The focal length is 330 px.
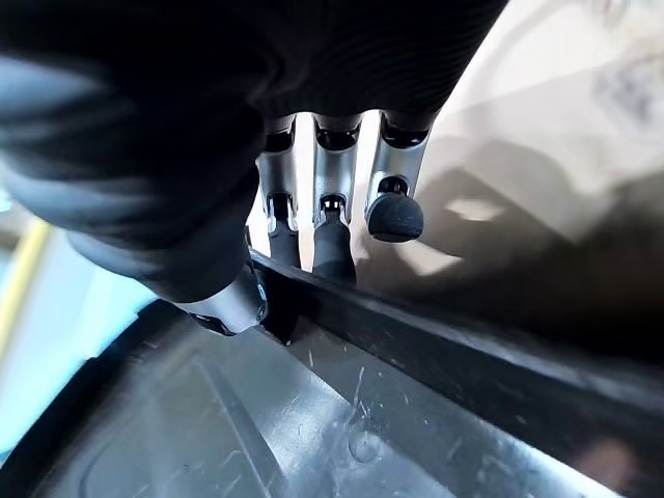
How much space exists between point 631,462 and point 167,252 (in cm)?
9.8

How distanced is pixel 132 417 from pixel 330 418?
106mm

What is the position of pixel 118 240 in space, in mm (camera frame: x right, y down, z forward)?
(-36, -5, 60)

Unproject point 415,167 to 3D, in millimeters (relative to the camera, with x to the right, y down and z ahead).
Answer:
(38, -37, 126)

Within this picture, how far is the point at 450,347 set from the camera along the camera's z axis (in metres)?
0.079

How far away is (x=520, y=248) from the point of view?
0.446ft

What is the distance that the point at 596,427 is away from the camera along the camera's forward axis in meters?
0.063

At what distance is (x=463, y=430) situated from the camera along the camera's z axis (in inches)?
3.35

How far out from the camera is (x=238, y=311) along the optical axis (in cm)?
9.4

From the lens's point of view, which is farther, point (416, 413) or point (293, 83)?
point (416, 413)

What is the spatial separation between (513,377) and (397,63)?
0.233 feet

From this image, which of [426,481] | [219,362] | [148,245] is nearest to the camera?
[148,245]

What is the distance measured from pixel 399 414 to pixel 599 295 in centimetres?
8.5

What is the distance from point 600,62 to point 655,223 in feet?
0.282

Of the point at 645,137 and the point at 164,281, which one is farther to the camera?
the point at 645,137

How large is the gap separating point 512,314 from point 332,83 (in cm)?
10.8

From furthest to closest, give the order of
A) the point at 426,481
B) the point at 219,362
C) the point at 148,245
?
the point at 219,362 > the point at 426,481 > the point at 148,245

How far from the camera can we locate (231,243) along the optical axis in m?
0.076

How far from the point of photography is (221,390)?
139 millimetres

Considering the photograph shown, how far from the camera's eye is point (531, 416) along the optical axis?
0.073 metres

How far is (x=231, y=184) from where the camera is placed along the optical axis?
0.209ft

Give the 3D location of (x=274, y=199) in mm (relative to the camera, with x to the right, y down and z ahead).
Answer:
(-19, -29, 146)
